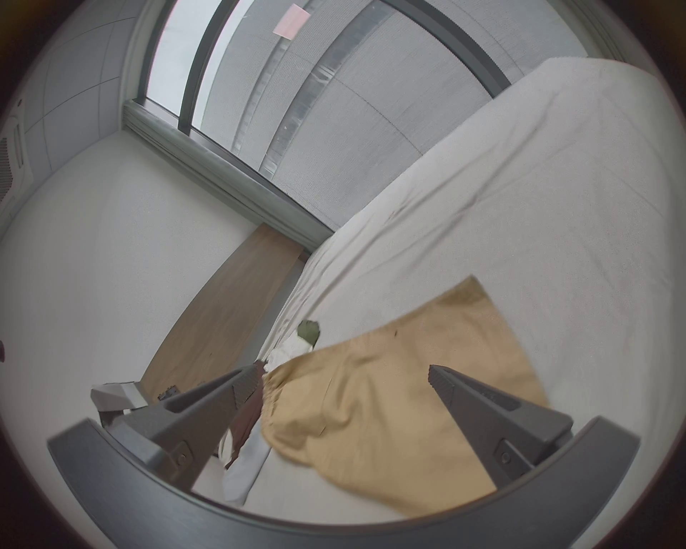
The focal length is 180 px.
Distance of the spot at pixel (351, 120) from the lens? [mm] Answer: 822mm.
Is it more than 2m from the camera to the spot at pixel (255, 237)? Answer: No.
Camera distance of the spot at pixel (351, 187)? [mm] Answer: 1099mm.
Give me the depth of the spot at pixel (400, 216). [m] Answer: 0.516m.
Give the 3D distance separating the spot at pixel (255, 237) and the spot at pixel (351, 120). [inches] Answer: 39.0in.
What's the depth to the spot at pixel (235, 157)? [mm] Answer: 1145mm.
